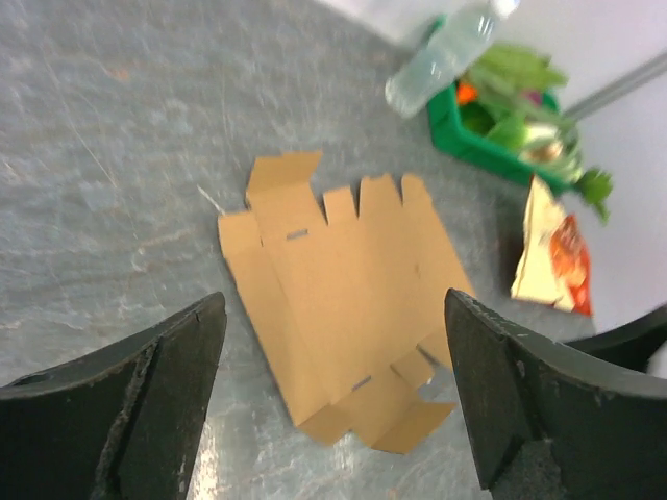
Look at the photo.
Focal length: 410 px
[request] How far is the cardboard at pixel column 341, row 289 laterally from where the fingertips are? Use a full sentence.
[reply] Lining my fingers up with the cardboard at pixel column 341, row 289 takes a sideways move of 0.2 inches right.
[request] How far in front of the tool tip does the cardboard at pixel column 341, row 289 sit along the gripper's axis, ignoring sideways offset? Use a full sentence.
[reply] Counting only the direction the gripper points, the cardboard at pixel column 341, row 289 is ahead of the jaw tips by 7.3 inches.
